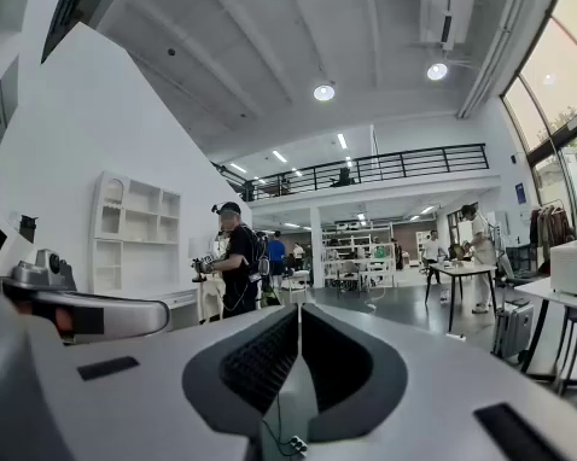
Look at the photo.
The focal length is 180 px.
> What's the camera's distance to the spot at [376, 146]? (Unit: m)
5.07
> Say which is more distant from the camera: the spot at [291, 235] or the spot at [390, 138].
spot at [291, 235]
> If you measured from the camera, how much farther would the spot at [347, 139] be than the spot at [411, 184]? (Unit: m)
2.35
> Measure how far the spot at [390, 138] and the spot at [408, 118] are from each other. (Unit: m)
0.80
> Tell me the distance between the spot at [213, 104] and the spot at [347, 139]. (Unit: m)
4.97
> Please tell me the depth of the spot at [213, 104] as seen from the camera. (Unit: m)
5.21
